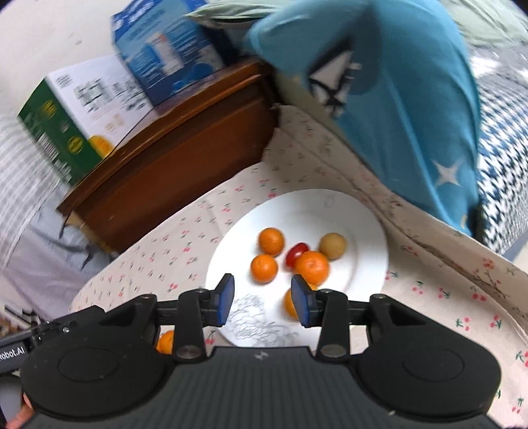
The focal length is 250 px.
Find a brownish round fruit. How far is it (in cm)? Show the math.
Position in the image: (332, 245)
Edge pixels: (322, 236), (343, 254)
Span in pixels = √((343 - 322)² + (254 - 236)²) = 28 px
True span ≈ 2.7 cm
Distance = focal length · true span / span in pixels = 250 · 2.7 / 28 = 24.1 cm
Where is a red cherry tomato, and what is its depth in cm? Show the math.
Position in the image: (296, 251)
Edge pixels: (285, 266), (305, 243)
Span in pixels = √((305 - 285)² + (266 - 243)²) = 30 px
True span ≈ 3.1 cm
Distance = focal length · true span / span in pixels = 250 · 3.1 / 30 = 25.8 cm
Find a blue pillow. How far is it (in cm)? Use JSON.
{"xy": [396, 99], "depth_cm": 11.0}
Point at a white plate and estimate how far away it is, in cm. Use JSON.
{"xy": [363, 224], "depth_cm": 23.8}
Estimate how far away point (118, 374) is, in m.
0.042
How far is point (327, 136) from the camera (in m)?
0.257
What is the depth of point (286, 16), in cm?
17.0
